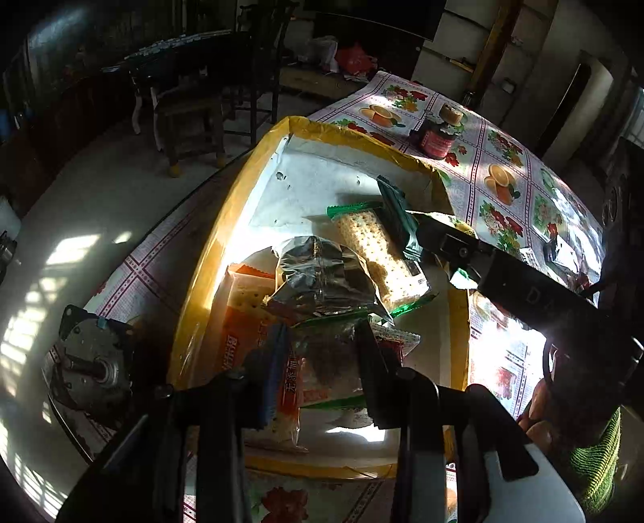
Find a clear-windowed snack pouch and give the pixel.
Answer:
(326, 362)

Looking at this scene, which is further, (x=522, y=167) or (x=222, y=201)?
(x=522, y=167)

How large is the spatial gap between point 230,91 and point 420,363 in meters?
1.719

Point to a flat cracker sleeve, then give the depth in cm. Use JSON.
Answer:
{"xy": [378, 250], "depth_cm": 19.1}

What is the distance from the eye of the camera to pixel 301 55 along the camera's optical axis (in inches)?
65.05

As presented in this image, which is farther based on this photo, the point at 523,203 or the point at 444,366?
the point at 523,203

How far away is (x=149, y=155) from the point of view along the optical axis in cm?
126.4

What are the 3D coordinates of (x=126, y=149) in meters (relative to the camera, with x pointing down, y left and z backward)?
(-0.878, 1.467, -1.289)

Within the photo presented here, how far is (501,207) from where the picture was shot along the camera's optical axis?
0.299 meters

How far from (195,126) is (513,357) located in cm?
186.5

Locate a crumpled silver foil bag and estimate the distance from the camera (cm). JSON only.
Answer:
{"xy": [322, 278], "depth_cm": 13.8}

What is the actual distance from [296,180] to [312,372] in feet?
0.605

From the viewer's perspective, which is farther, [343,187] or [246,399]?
[343,187]

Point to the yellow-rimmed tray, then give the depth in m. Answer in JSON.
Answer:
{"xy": [209, 250], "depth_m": 0.137}

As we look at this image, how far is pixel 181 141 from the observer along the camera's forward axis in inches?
48.88

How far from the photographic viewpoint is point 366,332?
0.103 metres

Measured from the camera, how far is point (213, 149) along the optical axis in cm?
123.2

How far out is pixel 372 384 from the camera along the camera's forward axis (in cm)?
7.5

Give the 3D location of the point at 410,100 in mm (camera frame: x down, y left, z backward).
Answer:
(-342, -187, -405)

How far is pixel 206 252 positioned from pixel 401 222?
153 millimetres

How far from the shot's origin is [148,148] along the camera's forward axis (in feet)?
4.280
